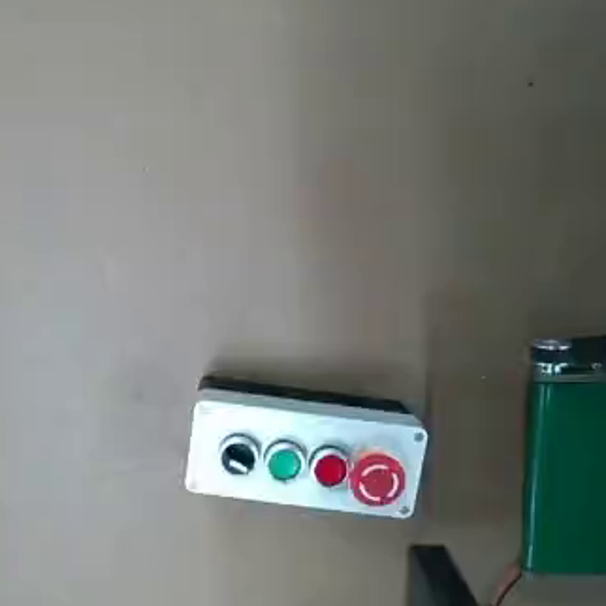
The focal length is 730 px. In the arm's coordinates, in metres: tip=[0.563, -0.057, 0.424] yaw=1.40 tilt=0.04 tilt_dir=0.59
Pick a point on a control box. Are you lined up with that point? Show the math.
Control box: pixel (268, 445)
Going straight down, the gripper lands at: (220, 299)
Offset right in the image ~ 0.034 m
Offset up in the image ~ -0.098 m
Image right, in the arm's axes = (cos(yaw), sin(yaw)) = (cos(1.40), sin(1.40)) = (0.170, 0.985)
Image up, in the arm's axes = (-sin(yaw), cos(yaw)) = (-0.985, 0.170)
Move = offset right * image right + offset up * image up = 0.034 * (0.170, 0.985) + (-0.098) * (-0.985, 0.170) = (0.102, 0.017) m
Target = tip + move = (0.563, -0.057) + (0.102, 0.017) = (0.665, -0.040) m
Distance to move = sqrt(0.102**2 + 0.017**2) = 0.103 m
Lined up (within 0.02 m)? 0.103 >= 0.02, so no
